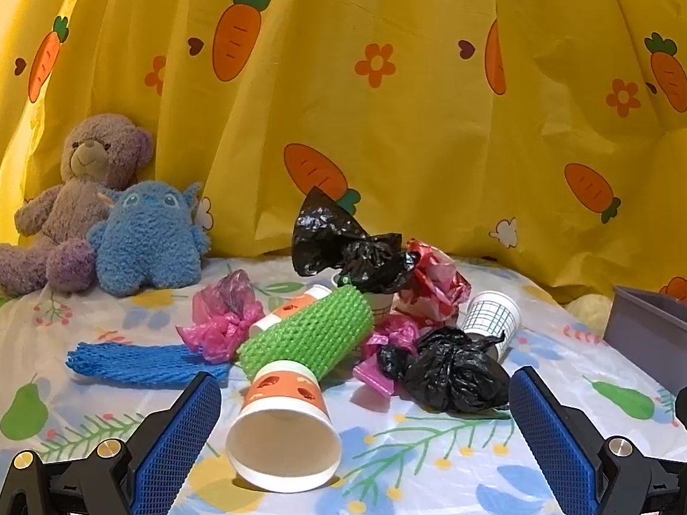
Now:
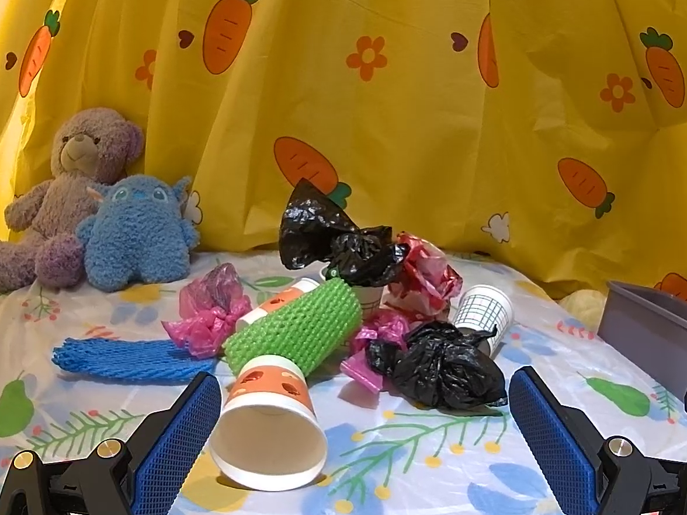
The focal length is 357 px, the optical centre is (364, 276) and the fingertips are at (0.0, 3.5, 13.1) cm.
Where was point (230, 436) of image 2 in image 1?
[246, 439]
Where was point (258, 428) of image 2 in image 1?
[274, 432]
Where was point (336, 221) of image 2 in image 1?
[347, 229]
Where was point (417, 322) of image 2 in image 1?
[427, 327]
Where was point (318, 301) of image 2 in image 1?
[331, 307]
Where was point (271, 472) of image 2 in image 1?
[287, 474]
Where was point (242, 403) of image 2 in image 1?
[259, 407]
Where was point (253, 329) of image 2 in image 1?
[268, 335]
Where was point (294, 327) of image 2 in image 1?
[307, 333]
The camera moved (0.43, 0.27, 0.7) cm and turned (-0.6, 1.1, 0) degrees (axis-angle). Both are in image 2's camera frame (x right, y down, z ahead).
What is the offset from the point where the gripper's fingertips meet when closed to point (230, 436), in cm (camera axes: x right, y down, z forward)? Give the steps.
Same point in image 1: (246, 439)
Lens distortion: too large to triangulate
Depth by eye ≈ 18.1 cm
Right of the camera ≈ -7.8 cm
Down from the camera ≈ 9.3 cm
Offset = (right, down, depth) − fingertips = (-7.8, 9.3, 18.1) − (0.0, 3.5, 13.1) = (-7.8, 5.8, 5.0) cm
Between the fingers? no
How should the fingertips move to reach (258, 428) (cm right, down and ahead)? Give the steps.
Same point in image 1: (274, 432)
Lens distortion: too large to triangulate
Depth by eye ≈ 18.5 cm
Right of the camera ≈ -6.1 cm
Down from the camera ≈ 8.8 cm
Offset = (right, down, depth) − fingertips = (-6.1, 8.8, 18.5) − (0.0, 3.5, 13.1) = (-6.1, 5.3, 5.4) cm
Between the fingers? no
